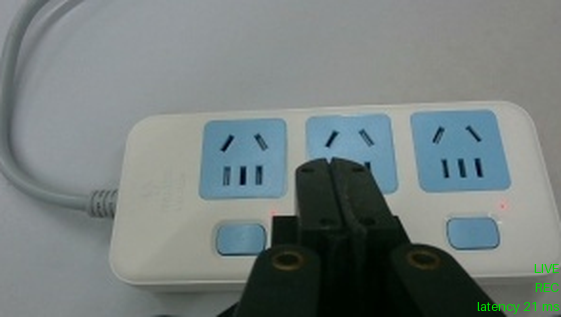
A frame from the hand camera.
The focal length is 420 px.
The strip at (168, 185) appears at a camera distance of 167 millimeters.
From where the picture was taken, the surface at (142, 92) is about 222 millimeters away.
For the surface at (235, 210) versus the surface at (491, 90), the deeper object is the surface at (491, 90).
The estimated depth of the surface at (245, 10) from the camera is 239 millimeters.
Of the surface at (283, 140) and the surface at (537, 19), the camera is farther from the surface at (537, 19).
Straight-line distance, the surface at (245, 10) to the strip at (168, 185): 122 millimeters.
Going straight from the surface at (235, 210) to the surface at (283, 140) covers 35 millimeters.
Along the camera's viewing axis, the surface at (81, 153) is 210 millimeters out.
